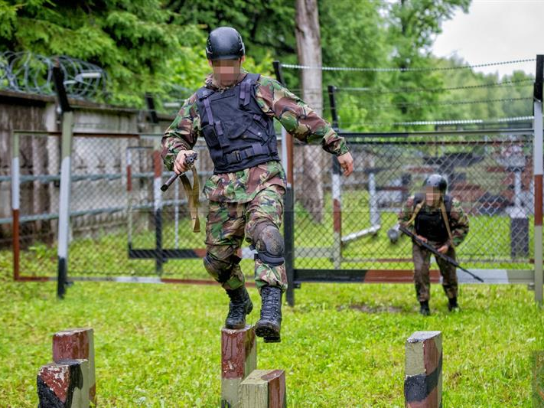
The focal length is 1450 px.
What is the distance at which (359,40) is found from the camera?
5314cm

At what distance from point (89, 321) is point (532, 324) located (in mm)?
4803

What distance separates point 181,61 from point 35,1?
10328 mm

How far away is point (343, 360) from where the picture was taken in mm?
11498

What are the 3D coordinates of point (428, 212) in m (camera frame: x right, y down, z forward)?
(1.58, 0.08, 14.64)

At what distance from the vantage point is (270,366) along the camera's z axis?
11.1m

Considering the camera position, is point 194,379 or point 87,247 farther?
point 87,247

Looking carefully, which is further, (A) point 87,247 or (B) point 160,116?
(B) point 160,116

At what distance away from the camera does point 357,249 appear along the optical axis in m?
17.7

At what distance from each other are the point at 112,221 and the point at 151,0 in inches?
290

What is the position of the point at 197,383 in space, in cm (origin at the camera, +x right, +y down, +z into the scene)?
(-54, 129, 1042)

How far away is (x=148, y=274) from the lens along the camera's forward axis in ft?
63.4

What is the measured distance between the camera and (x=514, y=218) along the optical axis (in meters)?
18.2

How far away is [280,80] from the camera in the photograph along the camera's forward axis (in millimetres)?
15470

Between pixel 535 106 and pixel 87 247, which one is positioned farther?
pixel 87 247

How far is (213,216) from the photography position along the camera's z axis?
9.46 meters

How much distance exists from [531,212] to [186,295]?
15.3ft

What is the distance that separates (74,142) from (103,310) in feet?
30.7

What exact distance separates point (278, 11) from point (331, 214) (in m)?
30.2

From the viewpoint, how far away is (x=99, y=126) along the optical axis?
87.0 ft

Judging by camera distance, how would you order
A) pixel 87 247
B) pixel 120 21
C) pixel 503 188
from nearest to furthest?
pixel 503 188 → pixel 87 247 → pixel 120 21

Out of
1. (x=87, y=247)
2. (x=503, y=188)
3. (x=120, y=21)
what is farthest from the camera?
(x=120, y=21)

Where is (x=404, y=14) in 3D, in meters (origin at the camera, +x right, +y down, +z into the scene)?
(6.24, -8.91, 68.38)
